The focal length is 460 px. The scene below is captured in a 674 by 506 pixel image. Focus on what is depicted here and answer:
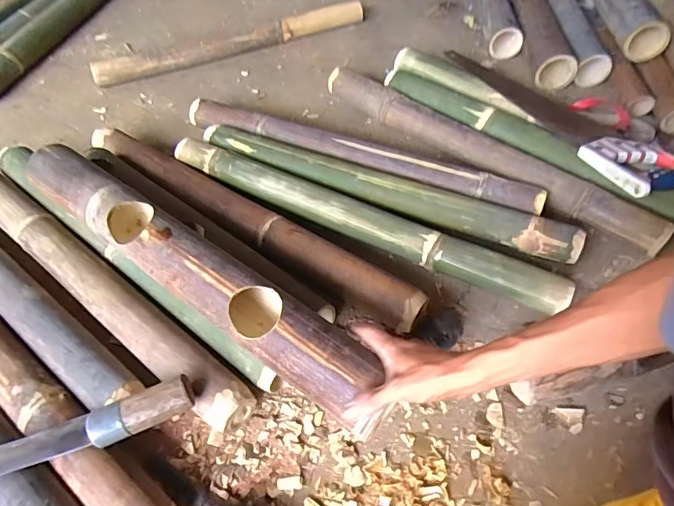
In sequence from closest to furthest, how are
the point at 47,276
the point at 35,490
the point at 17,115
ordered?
the point at 35,490 < the point at 47,276 < the point at 17,115

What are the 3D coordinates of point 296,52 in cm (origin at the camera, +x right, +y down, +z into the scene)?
(-9.2, -45.2, 104.4)

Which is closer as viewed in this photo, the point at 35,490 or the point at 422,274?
the point at 35,490

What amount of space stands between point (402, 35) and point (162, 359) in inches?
34.82

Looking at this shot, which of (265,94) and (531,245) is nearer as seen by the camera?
(531,245)

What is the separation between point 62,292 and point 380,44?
0.83 metres

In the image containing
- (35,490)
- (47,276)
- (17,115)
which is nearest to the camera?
(35,490)

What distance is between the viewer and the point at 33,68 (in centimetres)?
102.3

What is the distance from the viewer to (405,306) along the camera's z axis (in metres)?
0.59

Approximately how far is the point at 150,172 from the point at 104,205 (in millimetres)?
176

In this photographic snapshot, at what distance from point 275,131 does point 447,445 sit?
0.57 metres

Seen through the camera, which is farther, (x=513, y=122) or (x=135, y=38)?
(x=135, y=38)

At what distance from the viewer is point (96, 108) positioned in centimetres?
93.9

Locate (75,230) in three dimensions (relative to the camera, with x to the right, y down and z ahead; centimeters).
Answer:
(-39.1, -3.4, 69.3)

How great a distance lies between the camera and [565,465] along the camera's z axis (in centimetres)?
53.8

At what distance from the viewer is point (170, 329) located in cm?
58.0

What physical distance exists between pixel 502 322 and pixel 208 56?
811mm

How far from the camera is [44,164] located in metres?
0.64

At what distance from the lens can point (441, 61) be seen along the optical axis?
2.985 feet

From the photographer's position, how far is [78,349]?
55.8 cm

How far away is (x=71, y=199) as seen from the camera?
2.010 feet

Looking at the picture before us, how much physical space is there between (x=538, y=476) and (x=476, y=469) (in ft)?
0.23

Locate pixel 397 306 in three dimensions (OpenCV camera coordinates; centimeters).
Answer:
(7.8, 6.9, 59.5)
